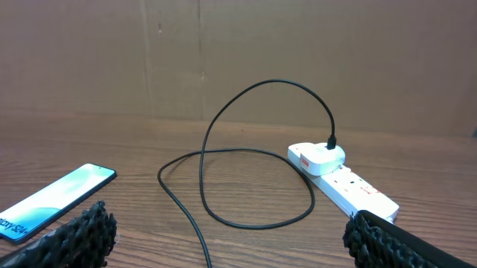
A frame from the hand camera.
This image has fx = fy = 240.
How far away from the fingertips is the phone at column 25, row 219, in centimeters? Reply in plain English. The phone at column 25, row 219 sits 37.1cm from the gripper's fingertips.
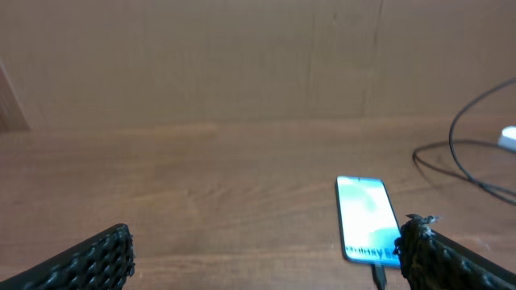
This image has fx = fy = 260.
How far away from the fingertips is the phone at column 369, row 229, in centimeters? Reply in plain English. The phone at column 369, row 229 sits 29.8cm from the gripper's fingertips.
